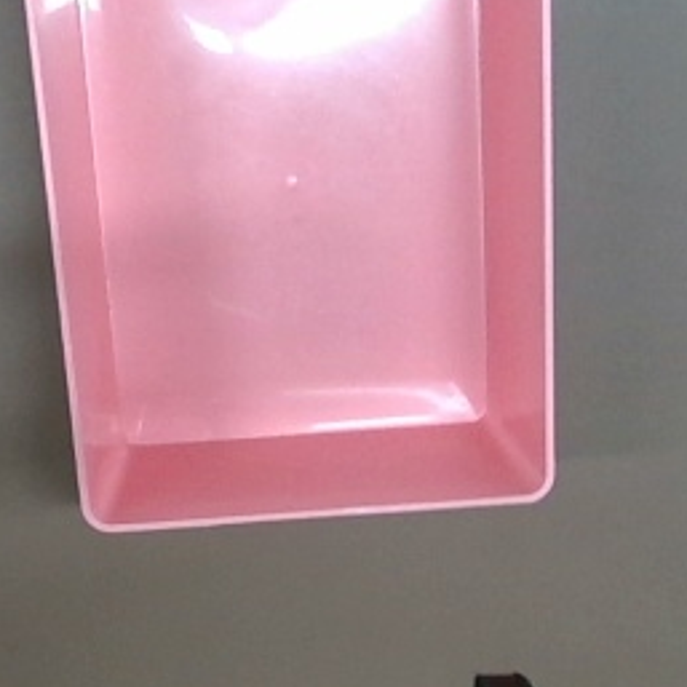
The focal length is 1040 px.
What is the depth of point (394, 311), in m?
0.608
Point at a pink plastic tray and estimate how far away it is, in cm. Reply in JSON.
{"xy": [290, 44], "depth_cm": 57.3}
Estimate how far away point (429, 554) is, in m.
0.642
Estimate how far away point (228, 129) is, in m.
0.584
